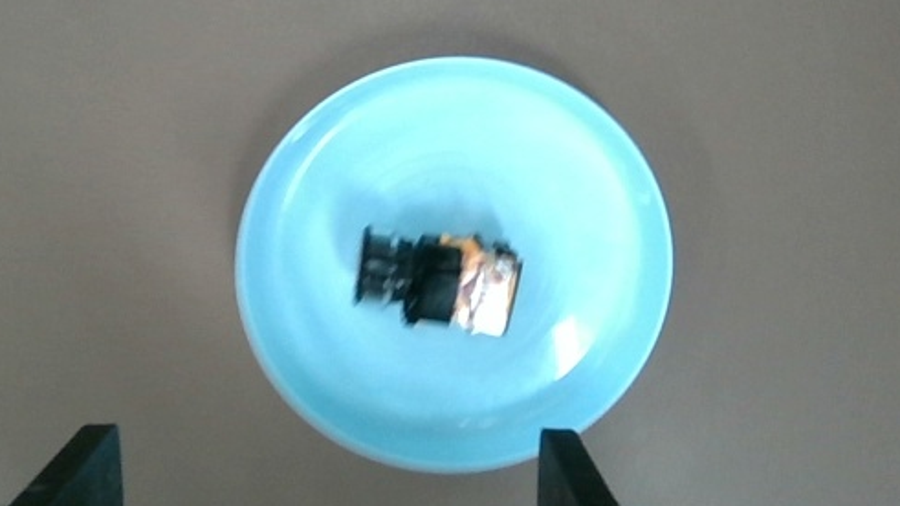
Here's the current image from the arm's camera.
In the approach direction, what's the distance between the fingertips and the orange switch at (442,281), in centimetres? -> 13.7 centimetres
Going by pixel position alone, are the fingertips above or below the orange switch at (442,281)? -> Below
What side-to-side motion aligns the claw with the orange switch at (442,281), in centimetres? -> Right 3.9 centimetres
